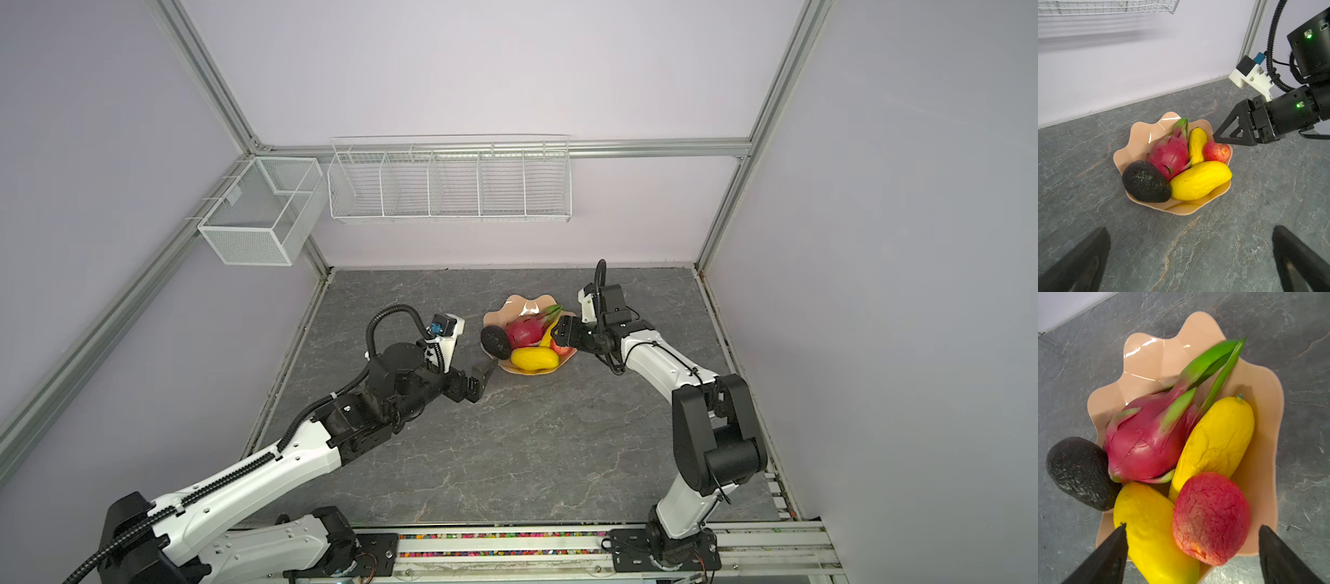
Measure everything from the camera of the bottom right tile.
Query: Need the vertical delta between the gripper's pointing axis and the magenta dragon fruit at column 1146, row 445 in gripper coordinates.
Result: It's 10 mm up.
Query: How far does the hand have to reach forward to get level with the red apple at column 1209, row 518?
Result: It's 14 mm.
Query: Which way is the red apple at column 1209, row 518 from the fingertips, left or right, and how far?
Result: Something like 12 mm right.
Query: how far from the avocado at column 1078, row 470 are the gripper tips right now
Result: That's about 149 mm.
Query: How big is the sideways gap from the hand to the magenta dragon fruit at column 1146, row 445, and which way?
Result: For the magenta dragon fruit at column 1146, row 445: 40 mm left.
